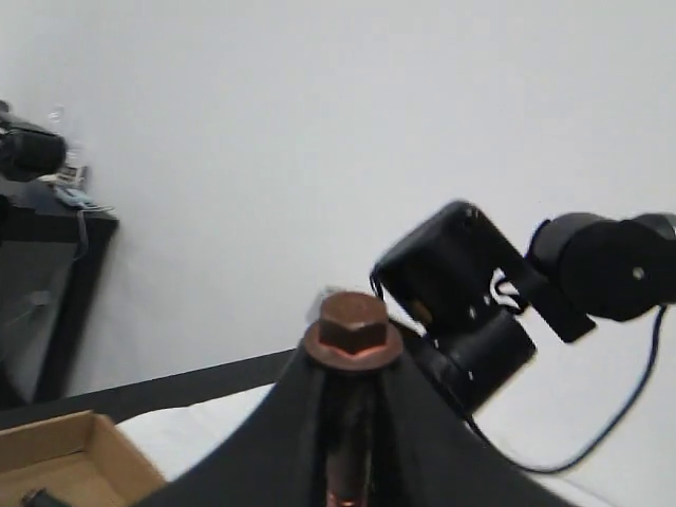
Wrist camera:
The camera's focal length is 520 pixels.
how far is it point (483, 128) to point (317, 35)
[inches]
14.2 inches
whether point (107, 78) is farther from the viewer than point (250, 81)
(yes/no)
Yes
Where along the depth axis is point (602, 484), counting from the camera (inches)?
26.8 inches
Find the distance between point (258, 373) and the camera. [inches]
29.8 inches
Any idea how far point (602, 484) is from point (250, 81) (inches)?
34.1 inches
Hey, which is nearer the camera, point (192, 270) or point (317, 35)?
Point (317, 35)
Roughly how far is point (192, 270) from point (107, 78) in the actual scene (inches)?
23.9 inches
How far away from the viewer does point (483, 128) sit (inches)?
28.3 inches
